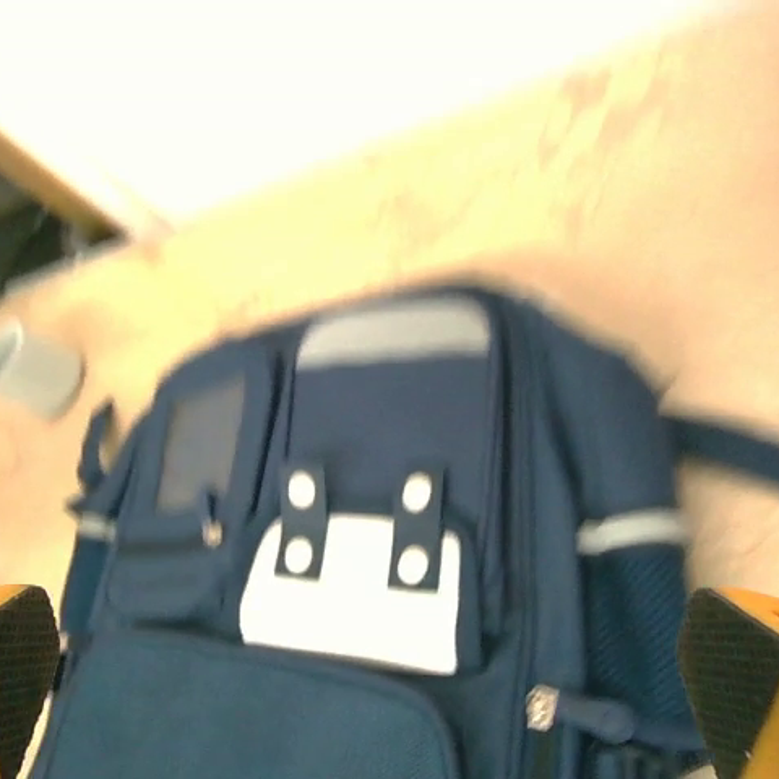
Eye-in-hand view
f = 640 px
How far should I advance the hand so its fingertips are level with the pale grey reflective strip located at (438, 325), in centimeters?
The forward offset of the pale grey reflective strip located at (438, 325) from the gripper's fingertips along the gripper's axis is 24.6 cm.
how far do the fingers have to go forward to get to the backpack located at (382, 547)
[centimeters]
The remaining forward travel before the fingers are even with the backpack located at (382, 547) is 16.7 cm.
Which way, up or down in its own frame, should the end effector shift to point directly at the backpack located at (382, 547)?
To aim directly at the backpack located at (382, 547), the end effector must shift, in its own frame, down.
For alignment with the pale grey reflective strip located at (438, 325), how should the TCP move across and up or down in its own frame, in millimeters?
To center the pale grey reflective strip located at (438, 325) on the tool axis, the gripper moves 36 mm right and 44 mm down.
